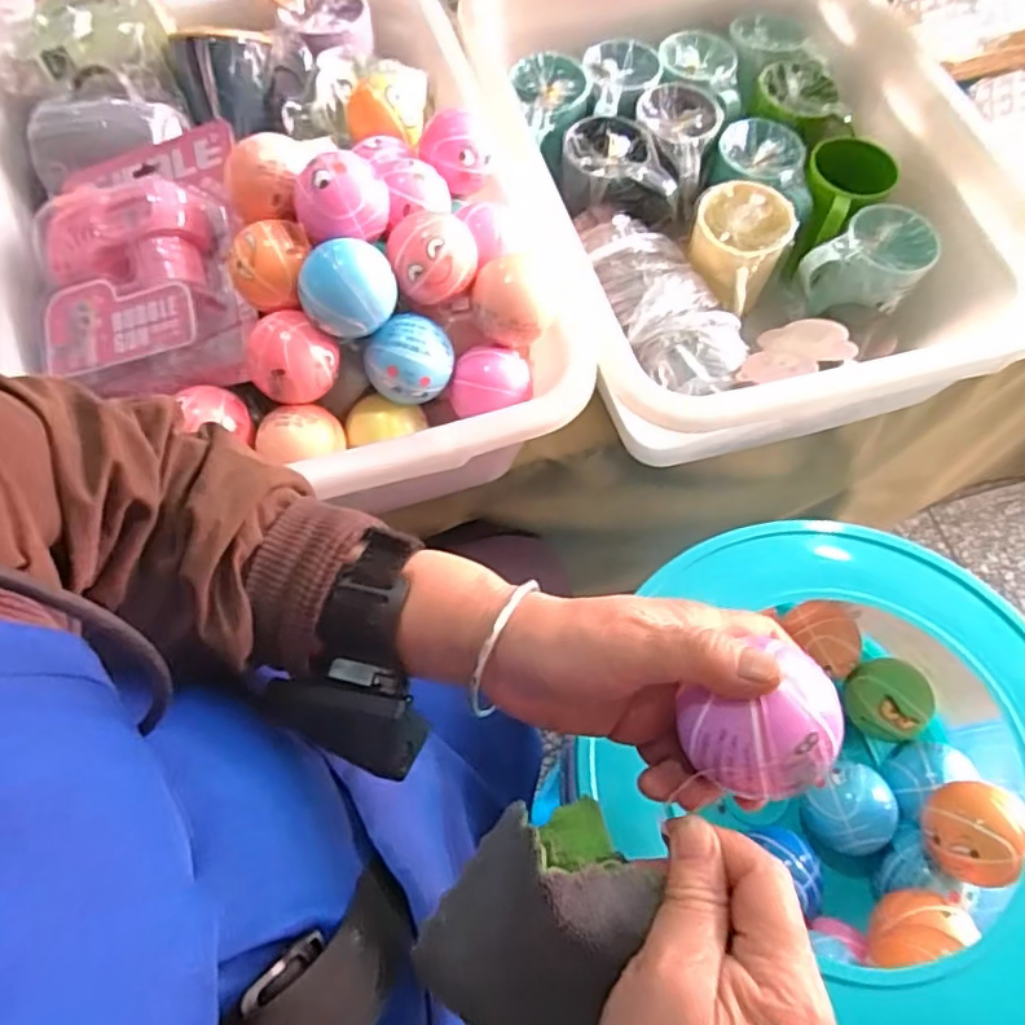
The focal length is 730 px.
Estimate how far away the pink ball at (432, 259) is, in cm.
49.0
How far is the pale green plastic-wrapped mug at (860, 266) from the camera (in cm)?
67.9
